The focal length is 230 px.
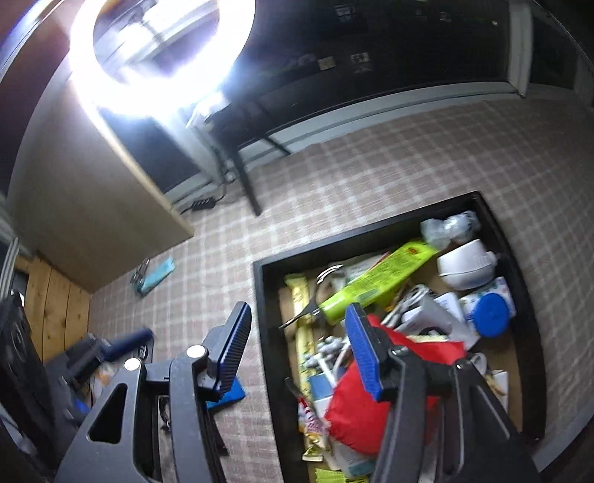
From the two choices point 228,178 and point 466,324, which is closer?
point 466,324

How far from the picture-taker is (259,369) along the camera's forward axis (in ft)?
0.903

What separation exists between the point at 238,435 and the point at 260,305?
0.206m

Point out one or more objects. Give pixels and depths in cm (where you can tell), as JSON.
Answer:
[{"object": "yellow-green tube", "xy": [375, 287], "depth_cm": 23.1}, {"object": "red pouch", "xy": [363, 405], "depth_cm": 14.9}, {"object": "wooden board", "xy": [92, 208]}, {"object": "black tray", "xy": [259, 297], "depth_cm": 26.8}]

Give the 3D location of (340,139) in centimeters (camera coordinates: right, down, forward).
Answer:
(8.3, -20.9, 40.1)

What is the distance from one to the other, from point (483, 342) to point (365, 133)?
39.6cm

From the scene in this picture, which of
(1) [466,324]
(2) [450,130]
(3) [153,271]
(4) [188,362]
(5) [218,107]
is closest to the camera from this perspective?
(4) [188,362]

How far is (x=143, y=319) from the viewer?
39.0cm

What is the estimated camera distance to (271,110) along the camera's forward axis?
410 millimetres

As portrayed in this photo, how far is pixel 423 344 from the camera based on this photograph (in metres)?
0.161

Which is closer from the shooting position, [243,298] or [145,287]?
[243,298]

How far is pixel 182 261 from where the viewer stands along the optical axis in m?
0.411

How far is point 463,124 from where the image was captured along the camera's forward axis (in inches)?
12.59

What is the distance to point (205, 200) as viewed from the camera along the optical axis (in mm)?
443

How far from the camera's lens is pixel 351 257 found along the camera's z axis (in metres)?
0.291

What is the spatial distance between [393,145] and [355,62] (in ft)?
0.751

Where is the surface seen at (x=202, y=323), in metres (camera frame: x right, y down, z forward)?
(-0.155, 0.122, 0.336)

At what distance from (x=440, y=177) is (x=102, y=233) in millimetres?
670
